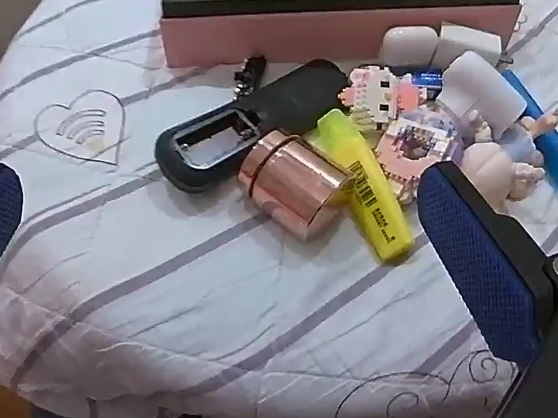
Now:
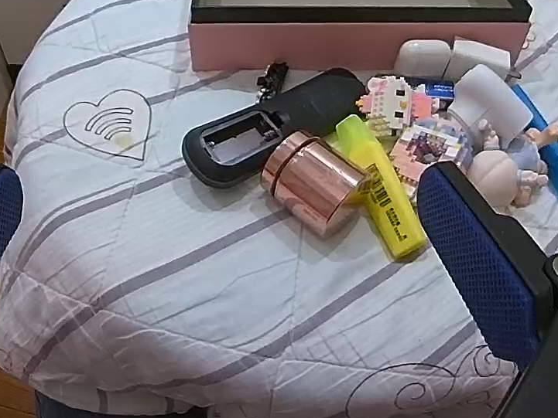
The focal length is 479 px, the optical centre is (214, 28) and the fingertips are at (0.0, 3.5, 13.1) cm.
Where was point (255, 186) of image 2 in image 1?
[231, 189]
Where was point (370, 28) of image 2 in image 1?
[352, 16]
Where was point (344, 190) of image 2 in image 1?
[325, 192]
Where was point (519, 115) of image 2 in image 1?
[512, 104]
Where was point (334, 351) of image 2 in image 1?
[320, 363]
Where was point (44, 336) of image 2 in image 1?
[25, 348]
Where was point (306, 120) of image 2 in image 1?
[285, 117]
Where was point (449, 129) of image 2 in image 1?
[437, 121]
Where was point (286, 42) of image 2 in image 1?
[264, 35]
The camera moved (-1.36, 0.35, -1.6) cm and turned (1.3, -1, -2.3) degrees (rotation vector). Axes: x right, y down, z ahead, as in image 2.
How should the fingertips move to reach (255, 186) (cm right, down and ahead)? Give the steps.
Match in image 1: (231, 189)
Lens distortion: small
Corrected for the turn = (231, 189) rotated by (-1.3, 1, 2.3) degrees = (233, 202)
Shift in x = 233 − 255 = -22 px
Pixels from centre = 233 − 214 = 19 px
Depth = (focal length × move right − pixels from centre × move ahead) / shift = (479 × (-1.36) − 19 × (-1.6)) / (-22) = (-651.44 − (-30.4)) / (-22) = -621.04 / (-22) = 28.2 cm
Right of the camera ≈ 2.5 cm
Down from the camera ≈ 9.7 cm
From the fingertips = (right, down, depth) − fingertips = (2.5, 9.7, 28.2) − (0.0, 3.5, 13.1) = (2.5, 6.2, 15.1) cm
Would closing now pinch that exact spot? no
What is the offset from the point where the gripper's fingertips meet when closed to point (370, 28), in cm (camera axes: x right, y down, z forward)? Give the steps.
Match in image 1: (352, 16)
Lens distortion: too large to triangulate
Depth ≈ 34.5 cm
Right of the camera ≈ 11.7 cm
Down from the camera ≈ 0.0 cm
From the fingertips = (right, down, depth) − fingertips = (11.7, 0.0, 34.5) − (0.0, 3.5, 13.1) = (11.7, -3.5, 21.4) cm
Would closing now pinch that exact spot? no
